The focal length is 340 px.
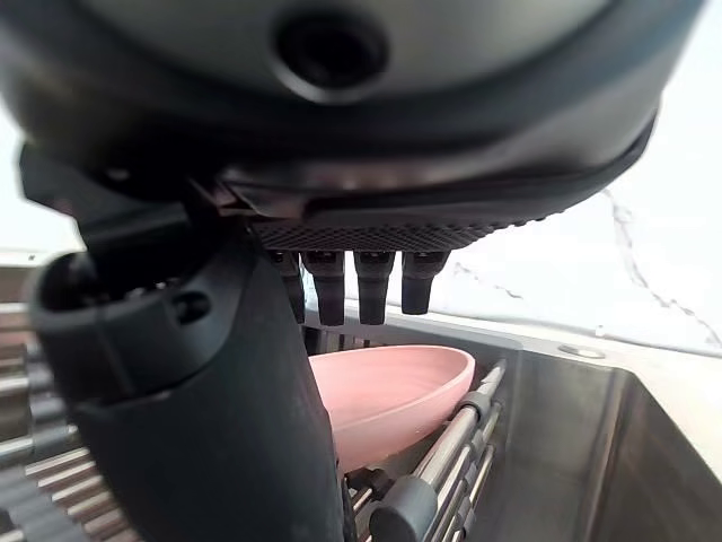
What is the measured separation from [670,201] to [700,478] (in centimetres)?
28.7

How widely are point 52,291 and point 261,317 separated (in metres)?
0.031

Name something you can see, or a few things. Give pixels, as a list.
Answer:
- plate [389, 395]

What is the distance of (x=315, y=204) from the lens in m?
0.063

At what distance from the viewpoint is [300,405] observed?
0.072 m

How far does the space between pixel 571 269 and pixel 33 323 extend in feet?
1.303

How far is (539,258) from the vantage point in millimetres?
361

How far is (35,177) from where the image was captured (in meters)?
0.050

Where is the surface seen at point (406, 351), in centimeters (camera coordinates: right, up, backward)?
(3.9, -5.5, -28.8)

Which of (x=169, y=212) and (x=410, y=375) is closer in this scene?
(x=169, y=212)

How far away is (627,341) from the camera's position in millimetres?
311

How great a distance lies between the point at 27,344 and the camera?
22.1 cm

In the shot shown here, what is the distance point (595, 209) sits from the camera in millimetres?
330

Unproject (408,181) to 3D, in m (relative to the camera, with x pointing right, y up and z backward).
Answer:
(0.008, 0.018, -0.058)

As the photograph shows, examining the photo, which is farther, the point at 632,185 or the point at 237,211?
the point at 632,185

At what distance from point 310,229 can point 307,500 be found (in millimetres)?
58

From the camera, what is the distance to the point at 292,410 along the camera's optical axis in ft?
0.228
